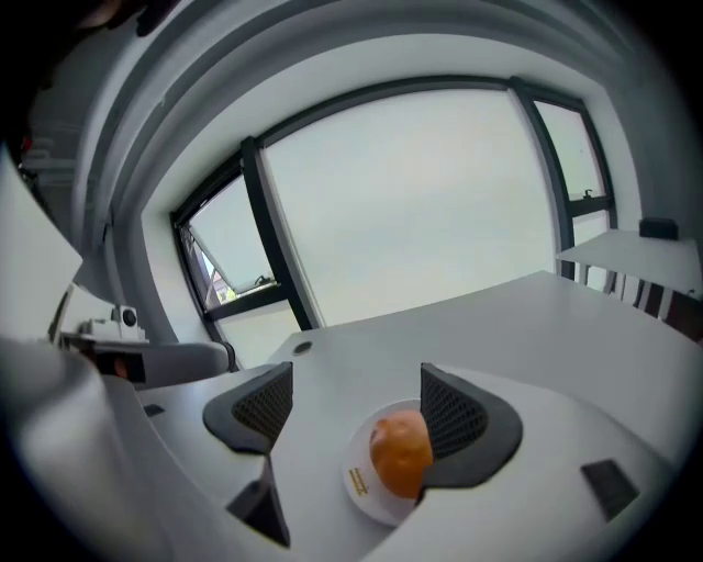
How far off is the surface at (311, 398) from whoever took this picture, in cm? About 26 cm.
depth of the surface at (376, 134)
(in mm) Maybe 673 mm.
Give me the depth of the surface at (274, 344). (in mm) Depth: 1055 mm.
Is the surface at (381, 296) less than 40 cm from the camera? No
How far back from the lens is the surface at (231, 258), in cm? Maybe 112 cm.
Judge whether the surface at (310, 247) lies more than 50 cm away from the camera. Yes
